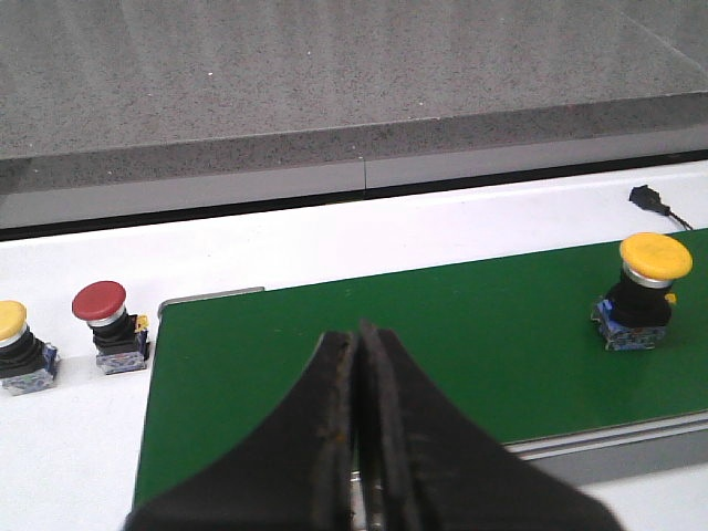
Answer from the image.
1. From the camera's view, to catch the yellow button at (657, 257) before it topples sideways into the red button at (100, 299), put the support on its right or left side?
left
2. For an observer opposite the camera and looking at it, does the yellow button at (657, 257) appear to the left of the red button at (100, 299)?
yes
